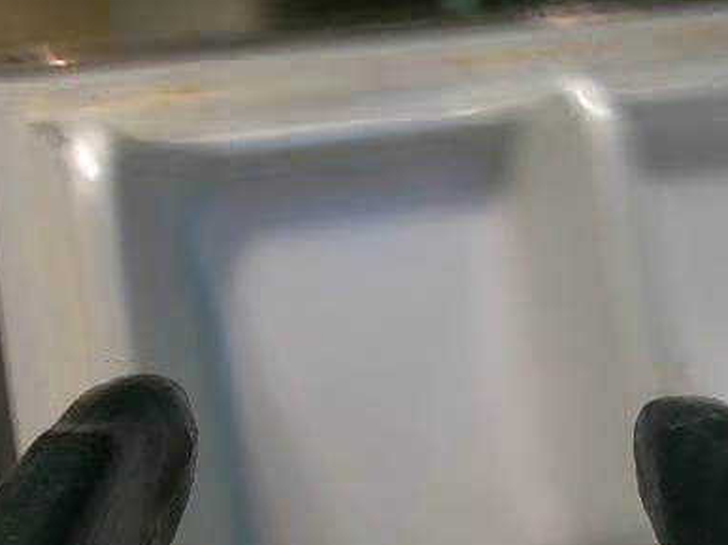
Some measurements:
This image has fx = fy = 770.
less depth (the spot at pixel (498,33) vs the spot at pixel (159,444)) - the spot at pixel (159,444)
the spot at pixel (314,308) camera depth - 23.5 centimetres
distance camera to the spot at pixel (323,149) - 23.7 centimetres
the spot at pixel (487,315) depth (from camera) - 23.9 centimetres
